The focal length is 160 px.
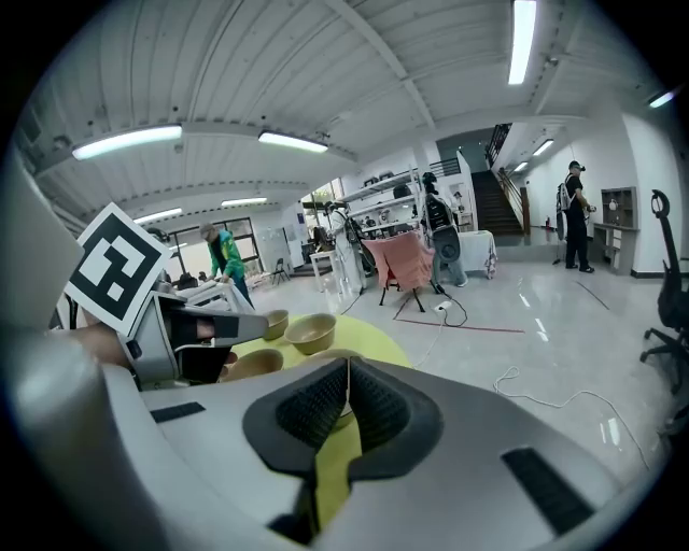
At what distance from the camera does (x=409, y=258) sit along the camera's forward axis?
5.202 ft

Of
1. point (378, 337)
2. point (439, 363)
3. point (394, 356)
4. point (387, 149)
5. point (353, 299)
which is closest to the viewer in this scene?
point (394, 356)

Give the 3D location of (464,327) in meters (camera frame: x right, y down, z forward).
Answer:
(1.071, 0.464, 1.288)

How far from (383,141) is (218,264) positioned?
4190mm

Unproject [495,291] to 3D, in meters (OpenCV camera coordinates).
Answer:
(1.877, 0.171, 1.659)

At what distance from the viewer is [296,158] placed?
3.126 metres

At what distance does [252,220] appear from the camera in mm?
4955

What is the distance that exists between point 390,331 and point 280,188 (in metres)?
4.822

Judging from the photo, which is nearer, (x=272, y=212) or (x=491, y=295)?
(x=491, y=295)

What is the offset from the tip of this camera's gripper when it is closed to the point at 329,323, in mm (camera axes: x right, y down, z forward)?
(-39, 59, 280)

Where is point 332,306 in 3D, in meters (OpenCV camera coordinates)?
(-0.267, 0.453, 2.546)

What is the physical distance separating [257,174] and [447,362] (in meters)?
4.870

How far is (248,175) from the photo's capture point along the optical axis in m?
3.162

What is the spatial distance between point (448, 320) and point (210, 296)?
249.2 centimetres

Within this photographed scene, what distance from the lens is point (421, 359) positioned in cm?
111.5

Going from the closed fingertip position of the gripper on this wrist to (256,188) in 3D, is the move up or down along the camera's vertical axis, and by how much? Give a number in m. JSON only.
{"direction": "up", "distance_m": 2.439}

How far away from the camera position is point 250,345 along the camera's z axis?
1.353 feet

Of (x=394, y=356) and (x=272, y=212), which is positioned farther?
(x=272, y=212)

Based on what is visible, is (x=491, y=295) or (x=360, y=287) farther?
(x=360, y=287)

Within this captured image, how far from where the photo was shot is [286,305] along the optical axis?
10.036 feet

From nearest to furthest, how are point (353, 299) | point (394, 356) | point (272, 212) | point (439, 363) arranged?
point (394, 356)
point (439, 363)
point (353, 299)
point (272, 212)

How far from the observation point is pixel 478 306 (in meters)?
1.509

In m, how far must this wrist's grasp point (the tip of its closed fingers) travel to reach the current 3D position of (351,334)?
0.291

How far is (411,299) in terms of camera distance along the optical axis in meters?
2.066

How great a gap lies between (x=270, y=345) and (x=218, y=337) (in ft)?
1.067

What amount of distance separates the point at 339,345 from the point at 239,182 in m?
4.744

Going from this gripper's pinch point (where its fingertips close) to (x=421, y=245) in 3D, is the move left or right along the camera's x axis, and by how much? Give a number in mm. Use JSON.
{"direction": "right", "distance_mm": 738}
